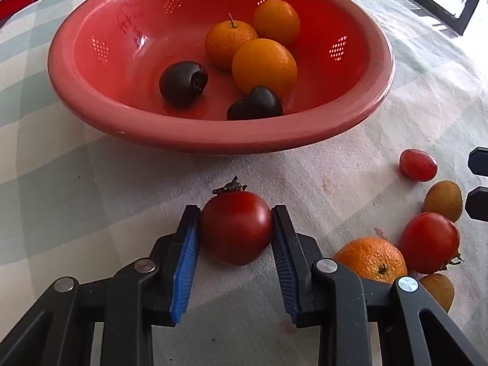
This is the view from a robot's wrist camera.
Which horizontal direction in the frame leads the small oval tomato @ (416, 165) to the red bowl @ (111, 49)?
left
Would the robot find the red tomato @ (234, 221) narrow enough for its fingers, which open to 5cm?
yes
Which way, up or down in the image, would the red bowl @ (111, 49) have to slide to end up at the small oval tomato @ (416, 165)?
down
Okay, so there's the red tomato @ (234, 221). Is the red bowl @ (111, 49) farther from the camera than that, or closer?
farther
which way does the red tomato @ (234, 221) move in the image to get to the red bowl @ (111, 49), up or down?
up
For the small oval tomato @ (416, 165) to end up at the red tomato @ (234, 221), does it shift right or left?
left
